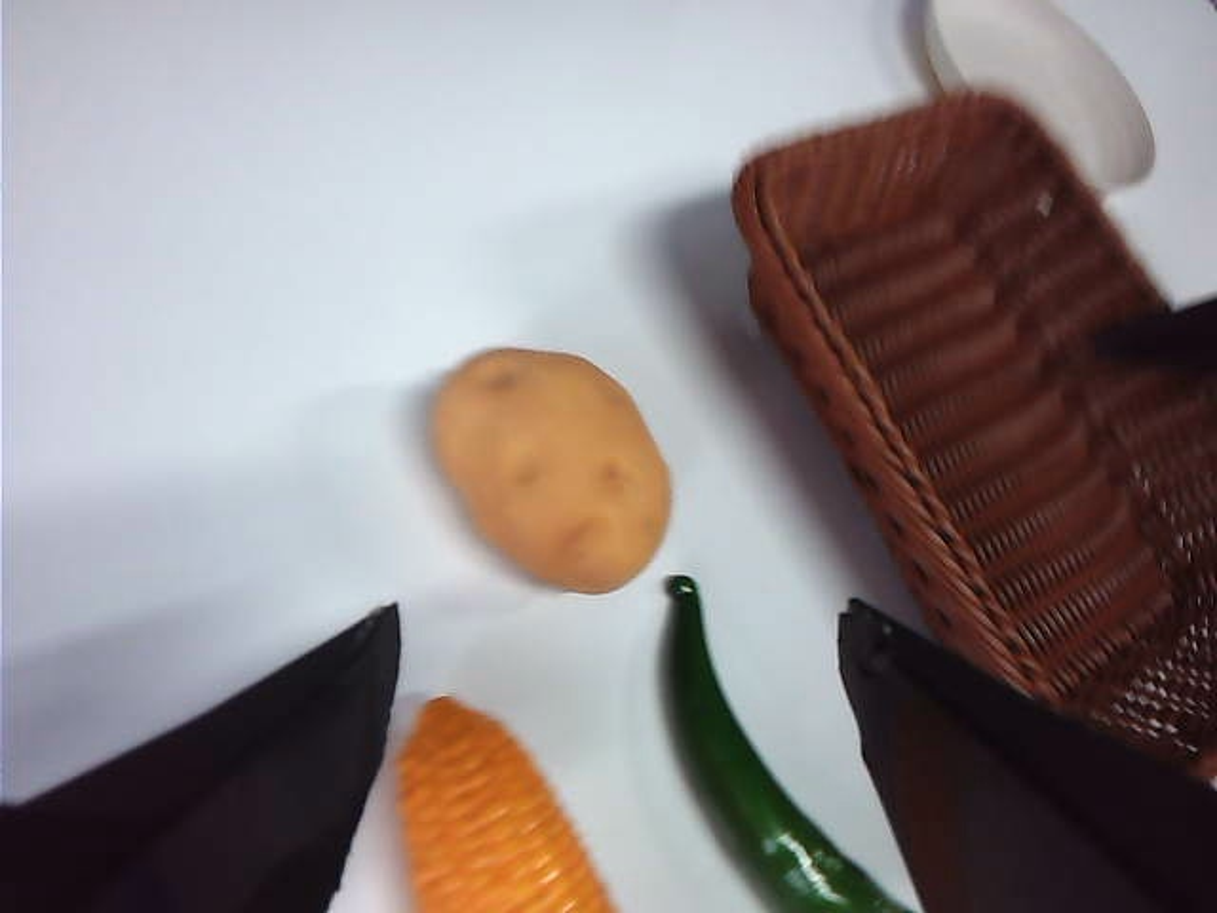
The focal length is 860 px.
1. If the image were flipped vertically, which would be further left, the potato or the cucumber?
the potato
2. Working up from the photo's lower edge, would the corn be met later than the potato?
no
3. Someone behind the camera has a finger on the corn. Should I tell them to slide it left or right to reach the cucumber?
right
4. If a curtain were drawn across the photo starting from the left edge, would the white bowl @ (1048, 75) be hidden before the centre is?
no
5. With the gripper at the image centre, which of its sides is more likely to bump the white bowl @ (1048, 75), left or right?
right
